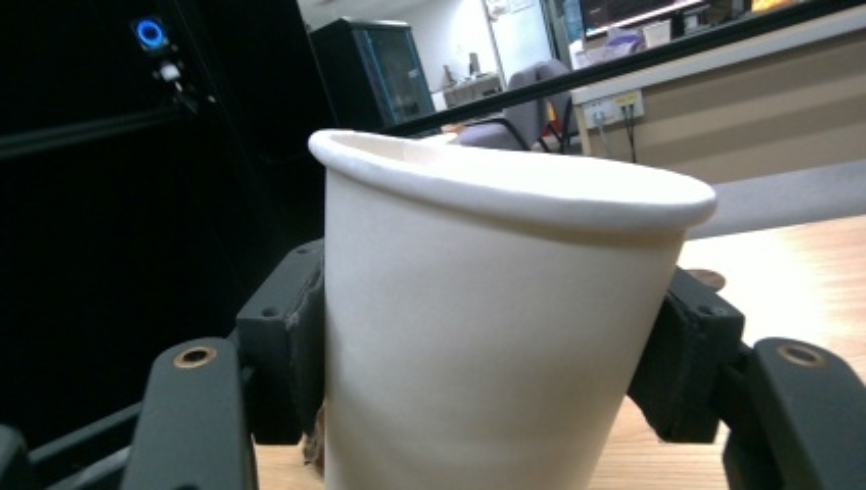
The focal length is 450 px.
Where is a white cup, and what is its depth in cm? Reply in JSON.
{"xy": [503, 250], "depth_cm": 5.5}
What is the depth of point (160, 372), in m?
0.062
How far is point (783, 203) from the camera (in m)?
1.845
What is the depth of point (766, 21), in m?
0.898
